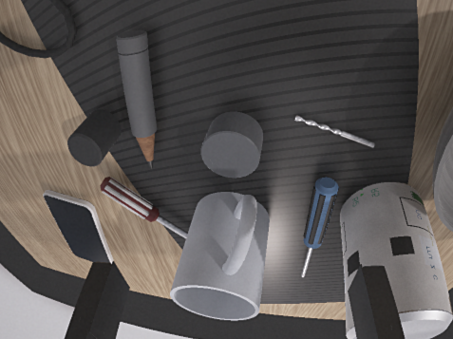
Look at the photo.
Seen from the wrist camera, the screwdriver at x=136, y=203 is offset from the fingertips by 3.9 inches left.
Distance from the claw tips to the marker is estimated at 4.8 inches.
The drill bit at x=337, y=131 is located 4.5 inches from the end effector's fingertips.
Distance from the claw tips to the can at x=405, y=252 is estimated at 4.3 inches.
Measured at the fingertips, my distance to the screwdriver at x=319, y=215 is 4.4 inches.
Measured left/right from the fingertips, the mug sits 0.8 inches left.
